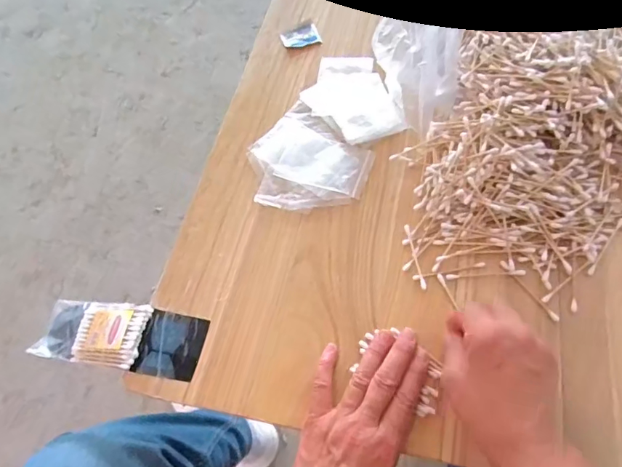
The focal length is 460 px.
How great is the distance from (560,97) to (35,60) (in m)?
1.54

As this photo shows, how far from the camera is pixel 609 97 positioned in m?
0.44

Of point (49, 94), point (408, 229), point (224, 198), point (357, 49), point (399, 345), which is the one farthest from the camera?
point (49, 94)

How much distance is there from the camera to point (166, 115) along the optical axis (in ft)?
4.23

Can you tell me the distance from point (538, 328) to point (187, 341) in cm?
32.5

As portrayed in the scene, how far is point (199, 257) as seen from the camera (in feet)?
1.59

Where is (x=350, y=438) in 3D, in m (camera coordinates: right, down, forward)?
(0.031, 0.159, 0.355)

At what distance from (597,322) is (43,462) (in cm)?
50.2

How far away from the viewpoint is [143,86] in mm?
1367

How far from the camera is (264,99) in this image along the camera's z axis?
590 millimetres

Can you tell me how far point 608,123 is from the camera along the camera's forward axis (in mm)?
453

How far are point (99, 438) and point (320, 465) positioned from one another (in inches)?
8.65

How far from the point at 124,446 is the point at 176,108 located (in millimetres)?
1048

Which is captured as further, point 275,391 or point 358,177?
point 358,177

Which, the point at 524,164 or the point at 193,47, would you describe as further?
the point at 193,47

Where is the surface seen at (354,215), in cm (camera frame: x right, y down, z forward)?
(4.7, -1.9, 48.9)

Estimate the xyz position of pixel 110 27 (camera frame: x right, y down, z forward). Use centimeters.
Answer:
(-66.0, -67.8, 152.4)

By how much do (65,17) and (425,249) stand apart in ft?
5.22

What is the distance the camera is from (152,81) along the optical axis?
1376 millimetres

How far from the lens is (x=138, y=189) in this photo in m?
1.21

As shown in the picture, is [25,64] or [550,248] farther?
[25,64]

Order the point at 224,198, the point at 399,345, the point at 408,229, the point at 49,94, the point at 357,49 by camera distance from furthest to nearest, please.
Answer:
the point at 49,94 → the point at 357,49 → the point at 224,198 → the point at 408,229 → the point at 399,345

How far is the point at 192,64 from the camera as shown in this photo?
1.40 m
